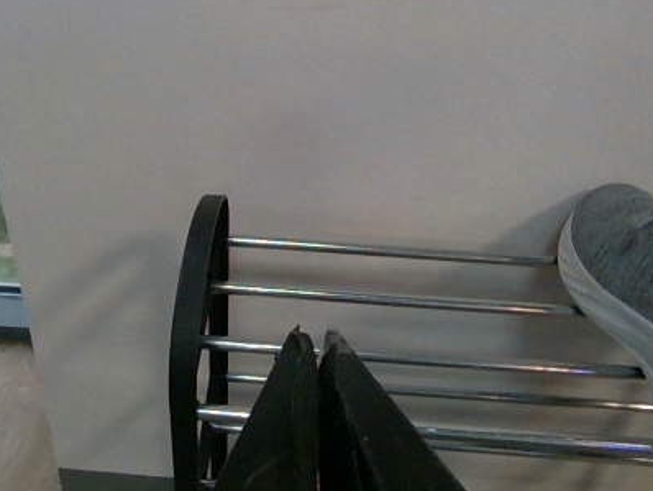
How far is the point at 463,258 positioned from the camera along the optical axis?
0.54 metres

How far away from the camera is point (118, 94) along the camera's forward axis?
1.588 feet

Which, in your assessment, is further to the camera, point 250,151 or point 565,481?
point 565,481

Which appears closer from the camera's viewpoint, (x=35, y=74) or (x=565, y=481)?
(x=35, y=74)

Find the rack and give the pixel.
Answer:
(386, 304)

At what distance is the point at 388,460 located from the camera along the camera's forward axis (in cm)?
7.2

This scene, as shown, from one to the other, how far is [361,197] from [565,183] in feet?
0.52

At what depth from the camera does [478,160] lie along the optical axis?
1.696ft

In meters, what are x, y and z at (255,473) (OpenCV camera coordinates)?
(-0.008, 0.024, 0.069)

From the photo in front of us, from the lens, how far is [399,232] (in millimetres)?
552

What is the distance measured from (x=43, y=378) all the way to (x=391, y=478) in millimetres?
666

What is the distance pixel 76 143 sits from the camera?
0.51 meters

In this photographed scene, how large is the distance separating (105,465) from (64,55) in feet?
1.58

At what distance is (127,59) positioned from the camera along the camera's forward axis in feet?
1.54

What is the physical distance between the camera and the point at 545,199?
1.758 ft

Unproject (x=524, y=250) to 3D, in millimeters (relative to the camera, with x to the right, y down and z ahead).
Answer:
(162, 3, 563)

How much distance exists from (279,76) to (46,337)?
35.2cm
